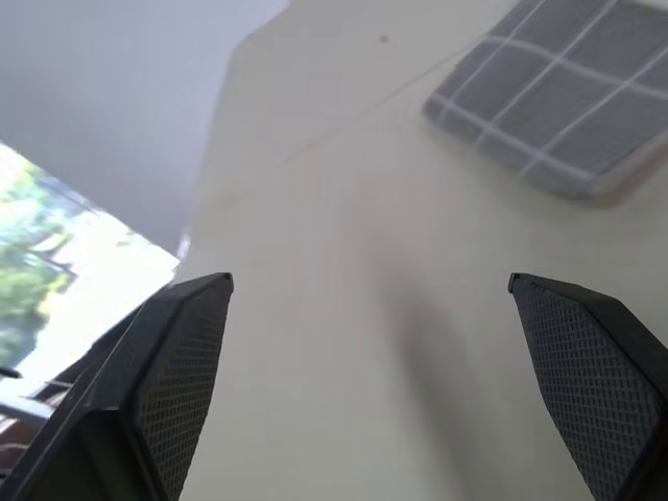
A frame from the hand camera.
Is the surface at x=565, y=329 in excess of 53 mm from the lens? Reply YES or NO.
YES.
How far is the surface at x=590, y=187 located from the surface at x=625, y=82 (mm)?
50 mm.
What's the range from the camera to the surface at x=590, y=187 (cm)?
14.8 cm.
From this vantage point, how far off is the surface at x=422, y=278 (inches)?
6.6 in.
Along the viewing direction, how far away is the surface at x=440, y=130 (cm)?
21.7 cm.
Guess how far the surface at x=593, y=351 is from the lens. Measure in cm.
7.0 cm.
